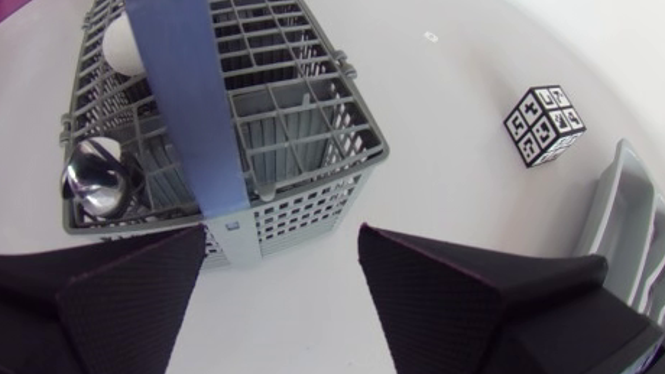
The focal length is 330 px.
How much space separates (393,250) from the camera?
0.285 ft

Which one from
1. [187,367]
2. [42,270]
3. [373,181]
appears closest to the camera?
[42,270]

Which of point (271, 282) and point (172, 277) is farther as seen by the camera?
point (271, 282)

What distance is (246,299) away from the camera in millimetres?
218

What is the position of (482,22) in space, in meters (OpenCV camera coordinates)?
(0.242, -0.243, 0.426)

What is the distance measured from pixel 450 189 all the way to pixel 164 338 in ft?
0.852

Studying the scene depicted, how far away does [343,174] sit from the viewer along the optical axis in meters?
0.150

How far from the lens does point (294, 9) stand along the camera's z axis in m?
0.184

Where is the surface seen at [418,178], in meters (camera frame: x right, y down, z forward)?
(0.076, -0.006, 0.283)

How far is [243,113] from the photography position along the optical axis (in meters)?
0.153

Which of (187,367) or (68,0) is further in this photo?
(68,0)

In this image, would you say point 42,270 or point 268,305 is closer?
point 42,270

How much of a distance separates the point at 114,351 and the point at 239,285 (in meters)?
0.177

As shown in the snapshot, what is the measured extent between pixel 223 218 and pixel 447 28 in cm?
40.5

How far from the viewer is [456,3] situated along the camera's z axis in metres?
0.439

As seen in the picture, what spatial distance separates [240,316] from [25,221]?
218 millimetres

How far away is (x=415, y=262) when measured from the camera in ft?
0.253

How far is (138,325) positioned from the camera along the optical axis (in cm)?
6.0

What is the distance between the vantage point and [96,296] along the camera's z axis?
0.046 metres

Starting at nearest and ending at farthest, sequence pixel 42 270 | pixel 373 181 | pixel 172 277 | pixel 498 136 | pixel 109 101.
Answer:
pixel 42 270 < pixel 172 277 < pixel 109 101 < pixel 373 181 < pixel 498 136

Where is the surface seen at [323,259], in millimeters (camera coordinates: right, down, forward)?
(-6, 54, 240)

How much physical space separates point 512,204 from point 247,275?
24.6 centimetres

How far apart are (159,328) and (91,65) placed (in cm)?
17.0
